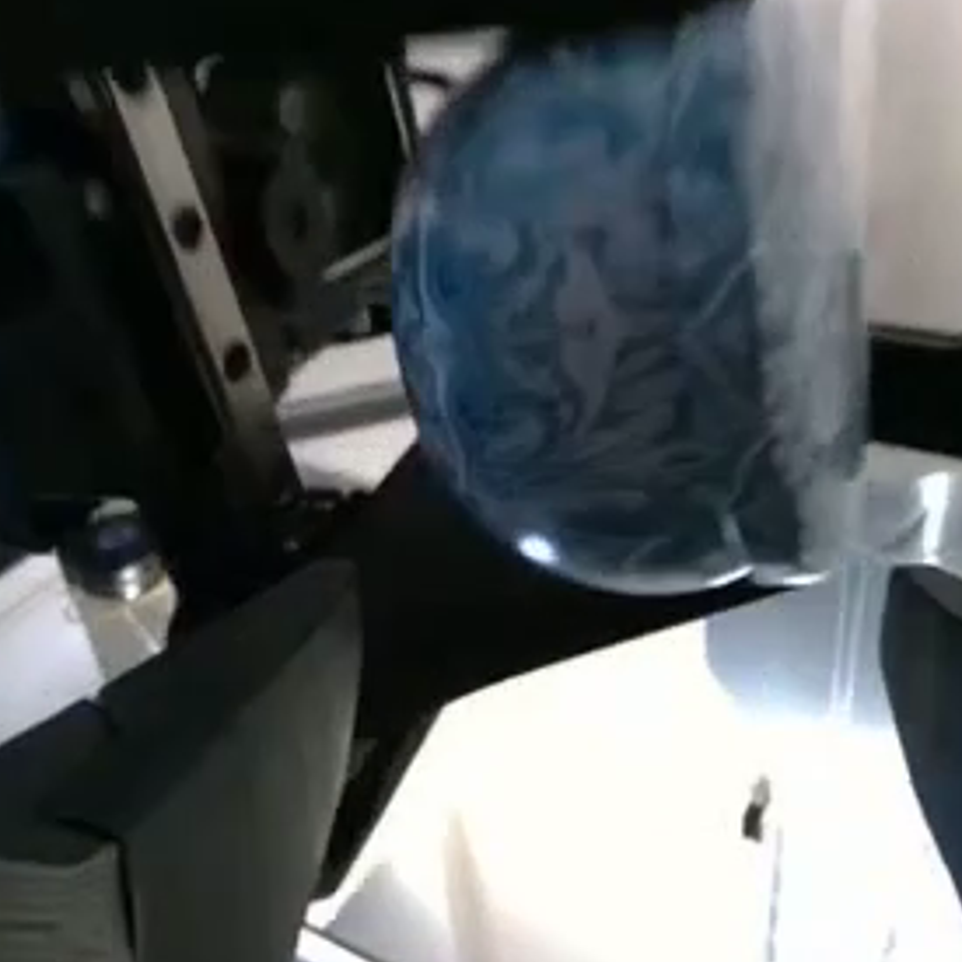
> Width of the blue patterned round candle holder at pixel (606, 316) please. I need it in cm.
4.5 centimeters
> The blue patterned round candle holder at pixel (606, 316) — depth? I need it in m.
0.102 meters
